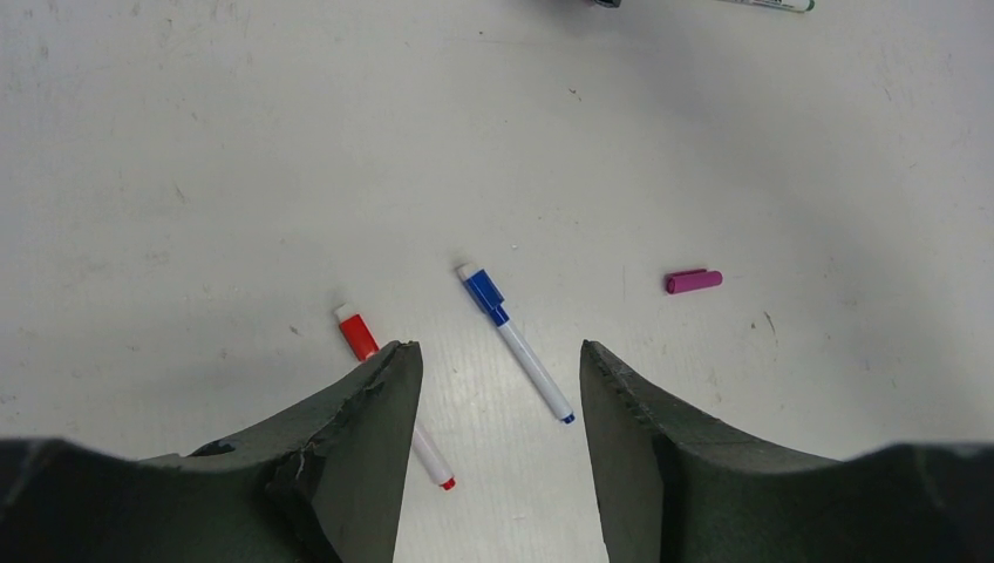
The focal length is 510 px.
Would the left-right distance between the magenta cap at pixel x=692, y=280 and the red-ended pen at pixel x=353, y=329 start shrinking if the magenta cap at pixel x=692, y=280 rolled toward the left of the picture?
yes
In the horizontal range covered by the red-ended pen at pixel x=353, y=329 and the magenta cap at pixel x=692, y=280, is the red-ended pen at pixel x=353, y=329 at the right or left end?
left
